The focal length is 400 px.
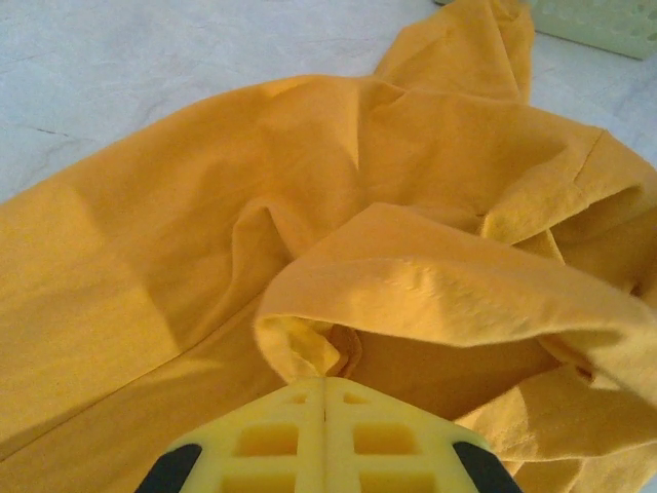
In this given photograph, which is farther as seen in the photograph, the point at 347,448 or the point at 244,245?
the point at 244,245

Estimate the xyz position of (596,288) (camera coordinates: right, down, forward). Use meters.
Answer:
(0.081, 0.012, 0.118)

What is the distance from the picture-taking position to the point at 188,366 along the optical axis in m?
0.17

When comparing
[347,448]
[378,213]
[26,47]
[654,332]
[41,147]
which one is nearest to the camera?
[347,448]

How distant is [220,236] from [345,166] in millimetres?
67

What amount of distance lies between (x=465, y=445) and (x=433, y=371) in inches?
4.43

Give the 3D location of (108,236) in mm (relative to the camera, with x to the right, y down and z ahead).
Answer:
(-93, -5, 173)

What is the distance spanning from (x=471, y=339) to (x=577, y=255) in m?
0.13

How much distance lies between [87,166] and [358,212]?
123 mm

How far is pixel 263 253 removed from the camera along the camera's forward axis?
0.601 ft

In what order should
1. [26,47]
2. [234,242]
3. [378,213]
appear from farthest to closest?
1. [26,47]
2. [234,242]
3. [378,213]

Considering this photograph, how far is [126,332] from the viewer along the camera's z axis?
0.540 feet

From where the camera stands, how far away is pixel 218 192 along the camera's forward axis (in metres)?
0.19

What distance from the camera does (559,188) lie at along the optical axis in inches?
6.52

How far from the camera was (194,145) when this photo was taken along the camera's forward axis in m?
0.20

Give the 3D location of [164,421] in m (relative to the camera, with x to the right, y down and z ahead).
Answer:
(-0.064, 0.070, 0.162)

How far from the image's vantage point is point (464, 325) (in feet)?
0.38

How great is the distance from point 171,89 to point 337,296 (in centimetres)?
21.2

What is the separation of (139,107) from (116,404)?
0.571 feet

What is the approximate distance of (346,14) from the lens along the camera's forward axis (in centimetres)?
30.4

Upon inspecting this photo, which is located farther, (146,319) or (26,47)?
(26,47)

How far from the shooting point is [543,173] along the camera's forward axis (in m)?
0.17

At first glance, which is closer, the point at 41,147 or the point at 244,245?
the point at 244,245
